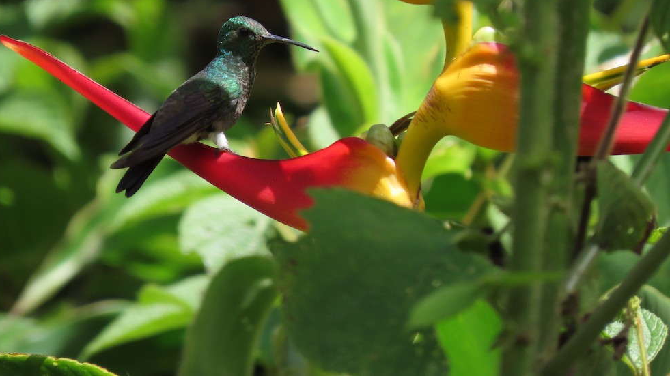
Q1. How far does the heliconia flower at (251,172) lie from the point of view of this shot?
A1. 46.6 centimetres

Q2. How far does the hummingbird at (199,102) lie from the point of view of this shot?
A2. 54.0 centimetres

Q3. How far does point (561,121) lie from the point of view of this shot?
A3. 39.5 centimetres

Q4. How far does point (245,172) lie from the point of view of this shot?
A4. 46.8 centimetres

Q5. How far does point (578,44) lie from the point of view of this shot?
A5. 39.5 centimetres

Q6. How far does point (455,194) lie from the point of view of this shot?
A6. 72.5 centimetres

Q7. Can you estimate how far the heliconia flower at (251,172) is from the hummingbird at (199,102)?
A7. 7.9 centimetres

